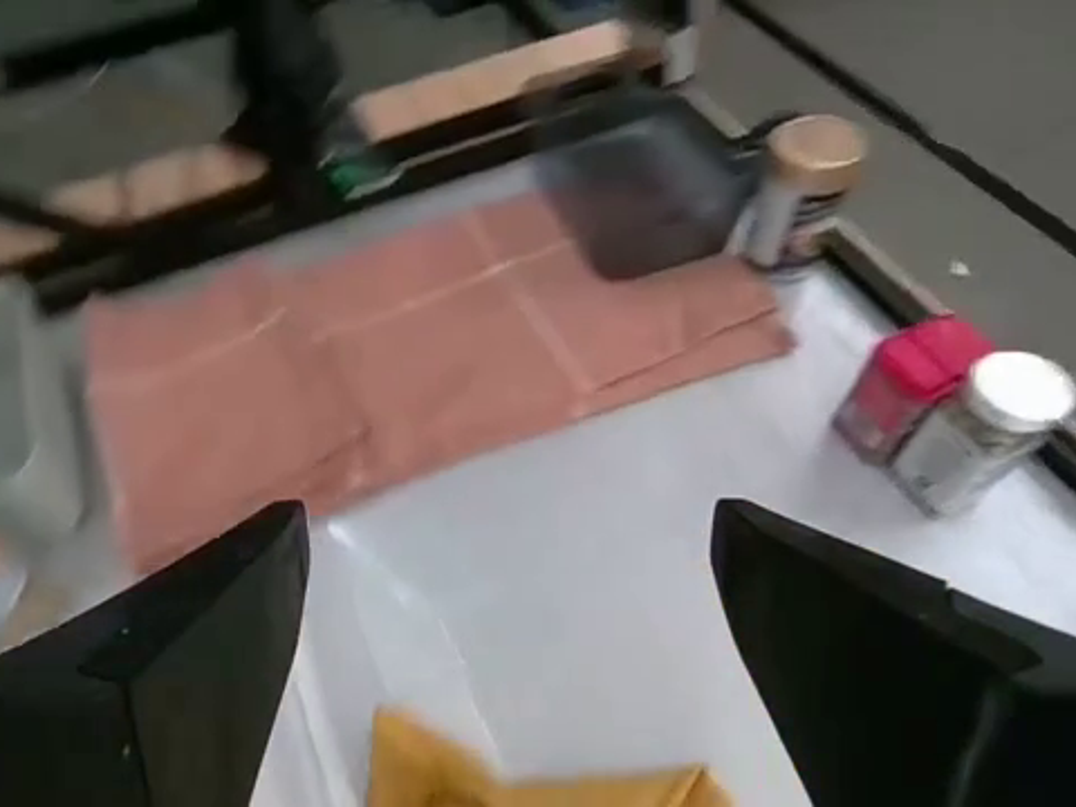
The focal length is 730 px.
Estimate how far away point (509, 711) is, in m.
0.41
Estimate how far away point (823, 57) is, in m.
2.34
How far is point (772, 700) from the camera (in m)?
0.09
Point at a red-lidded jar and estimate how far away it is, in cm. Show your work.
Position in the image: (915, 370)
Endpoints: (848, 440), (960, 321)
Apparent size = sqrt((960 - 848)^2 + (440 - 321)^2) = 163 px
Actual size ≈ 9.6 cm
Distance = focal length * actual size / apparent size = 730 * 9.6 / 163 = 43.0 cm
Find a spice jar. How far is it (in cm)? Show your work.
Position in the image: (989, 424)
Endpoints: (913, 498), (1049, 362)
Apparent size = sqrt((1049 - 913)^2 + (498 - 362)^2) = 192 px
Actual size ≈ 11.0 cm
Distance = focal length * actual size / apparent size = 730 * 11.0 / 192 = 41.8 cm
